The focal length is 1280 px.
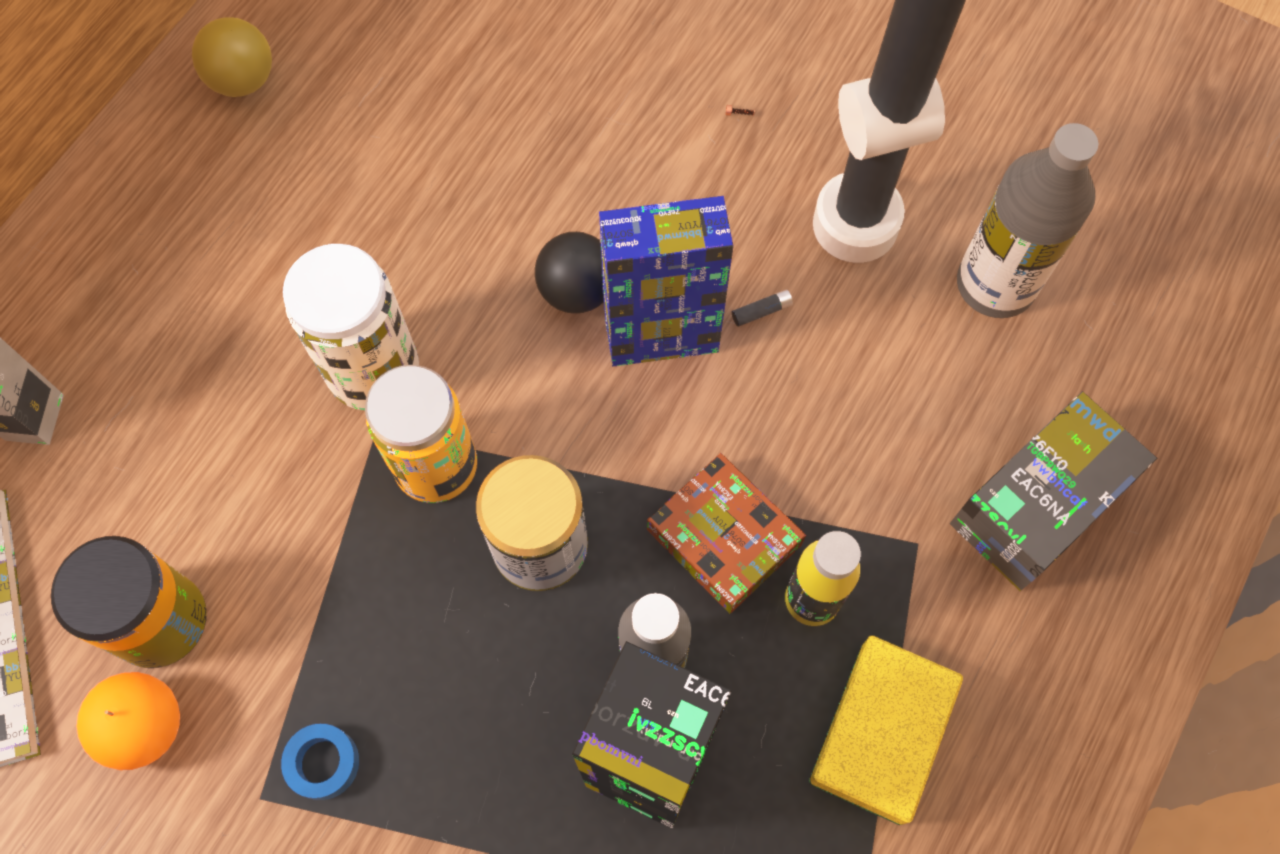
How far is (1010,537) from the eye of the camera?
93.2 cm

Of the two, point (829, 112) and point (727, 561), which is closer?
point (727, 561)

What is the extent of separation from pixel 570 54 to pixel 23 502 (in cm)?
60.0

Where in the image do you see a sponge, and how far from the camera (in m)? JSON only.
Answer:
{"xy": [886, 731], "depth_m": 0.912}

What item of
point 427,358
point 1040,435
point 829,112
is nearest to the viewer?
point 1040,435

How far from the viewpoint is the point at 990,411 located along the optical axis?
1.037 metres

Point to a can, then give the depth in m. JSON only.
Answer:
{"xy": [533, 522], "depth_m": 0.888}

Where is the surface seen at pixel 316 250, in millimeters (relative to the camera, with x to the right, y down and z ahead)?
(-233, -127, 921)

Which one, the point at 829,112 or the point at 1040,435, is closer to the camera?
the point at 1040,435

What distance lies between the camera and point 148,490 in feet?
3.324

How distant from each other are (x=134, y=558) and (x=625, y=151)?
53.1 centimetres

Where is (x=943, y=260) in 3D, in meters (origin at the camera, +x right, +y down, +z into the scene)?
(0.257, -0.141, 1.086)

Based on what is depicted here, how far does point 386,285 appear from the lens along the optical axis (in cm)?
93.1

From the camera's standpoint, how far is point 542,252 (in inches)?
40.49

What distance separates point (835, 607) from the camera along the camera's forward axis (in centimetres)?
92.1

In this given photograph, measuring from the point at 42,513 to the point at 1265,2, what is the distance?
199.8 centimetres

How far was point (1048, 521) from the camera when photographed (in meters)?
0.936

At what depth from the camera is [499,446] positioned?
3.367ft
